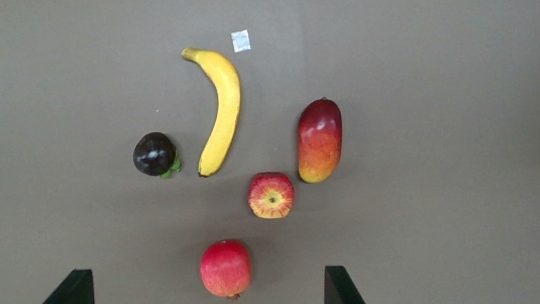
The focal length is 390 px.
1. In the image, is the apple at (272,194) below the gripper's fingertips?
no
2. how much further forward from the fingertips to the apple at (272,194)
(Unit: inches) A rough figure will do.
~15 in
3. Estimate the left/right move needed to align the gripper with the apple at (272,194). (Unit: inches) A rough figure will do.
2 in to the right
